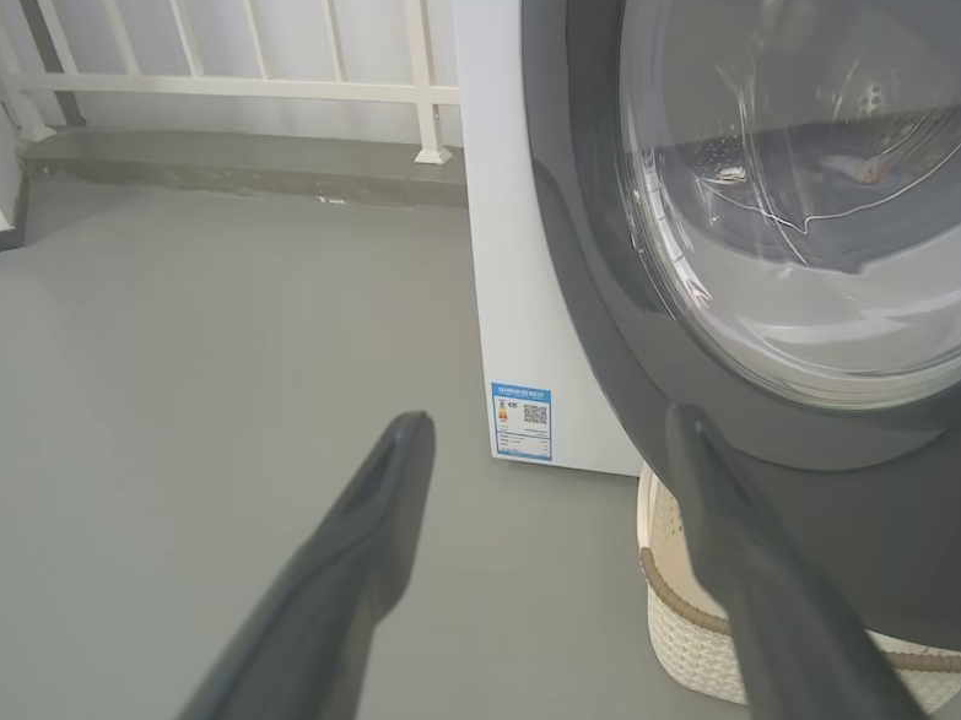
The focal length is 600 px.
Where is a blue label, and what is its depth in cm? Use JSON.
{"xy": [522, 422], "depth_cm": 65.7}
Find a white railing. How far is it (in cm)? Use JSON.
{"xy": [247, 85], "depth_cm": 127.4}
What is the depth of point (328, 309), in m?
0.99
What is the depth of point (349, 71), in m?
1.22
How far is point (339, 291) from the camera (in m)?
1.04
